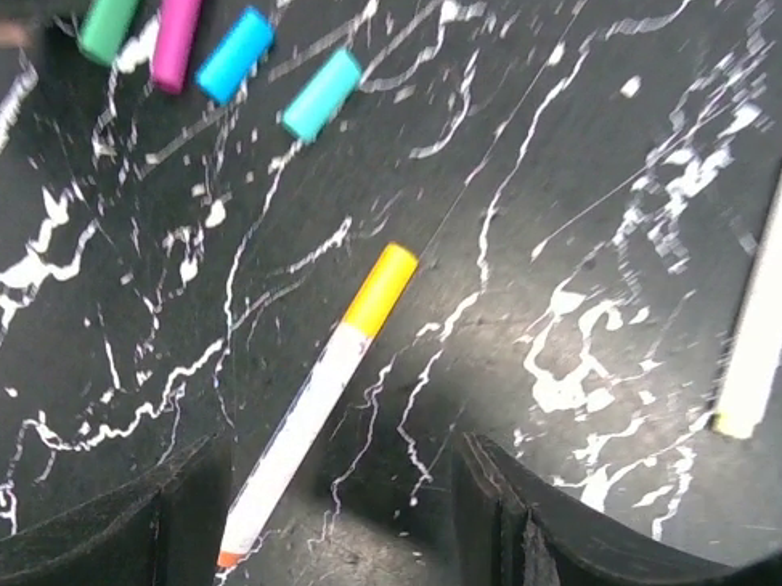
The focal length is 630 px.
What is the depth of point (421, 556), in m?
0.214
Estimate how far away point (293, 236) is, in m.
0.220
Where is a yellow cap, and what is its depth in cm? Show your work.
Pixel: (394, 270)
Opposite edges: (358, 328), (405, 250)
Apparent span = sqrt((405 - 358)^2 + (328 - 250)^2) = 91 px
Physical span ≈ 3.0 cm
Distance = focal length * physical span / apparent span = 630 * 3.0 / 91 = 20.8 cm
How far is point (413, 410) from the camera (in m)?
0.215
